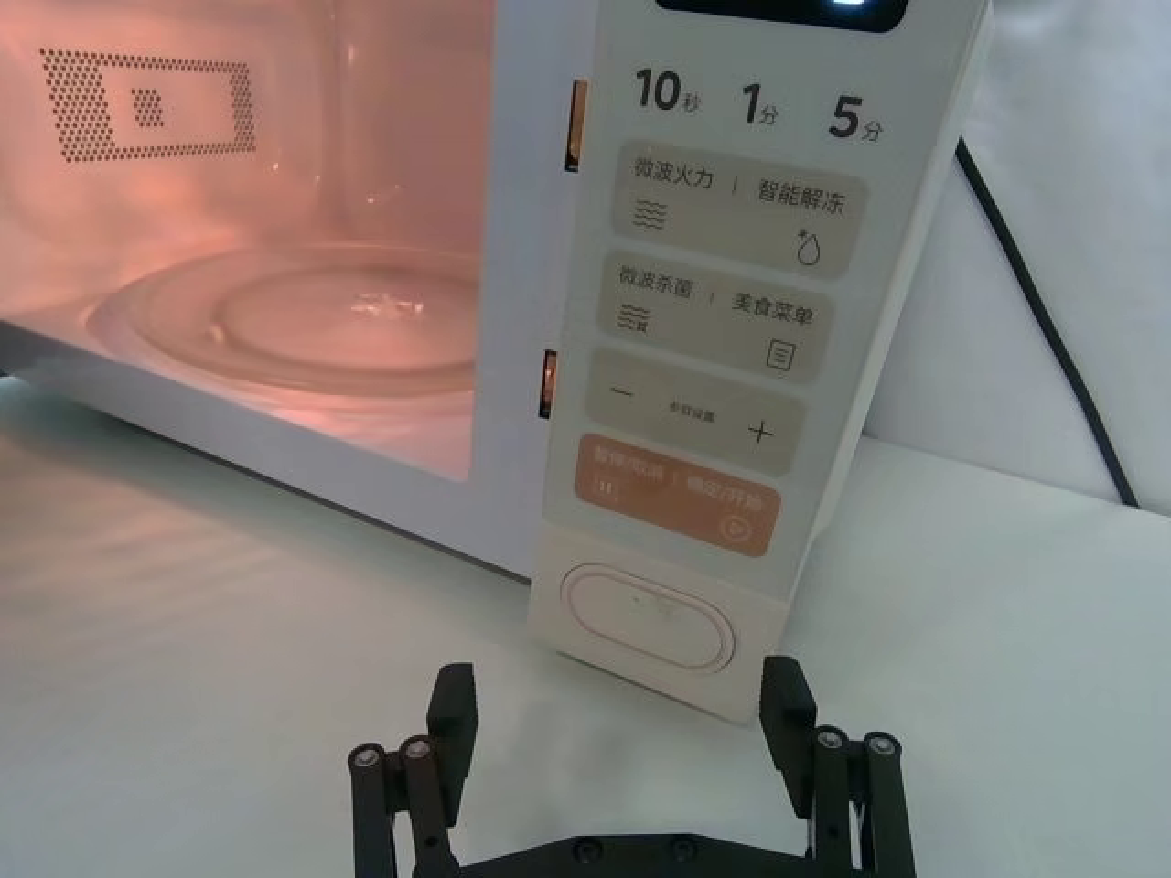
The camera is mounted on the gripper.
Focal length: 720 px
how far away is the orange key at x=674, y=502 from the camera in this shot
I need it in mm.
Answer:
205 millimetres
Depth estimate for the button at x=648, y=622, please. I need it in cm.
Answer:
22.8 centimetres
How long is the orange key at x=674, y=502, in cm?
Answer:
5.9 centimetres
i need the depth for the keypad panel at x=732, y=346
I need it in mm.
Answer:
180 millimetres
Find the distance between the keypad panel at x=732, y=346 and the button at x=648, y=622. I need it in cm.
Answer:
9.5 centimetres
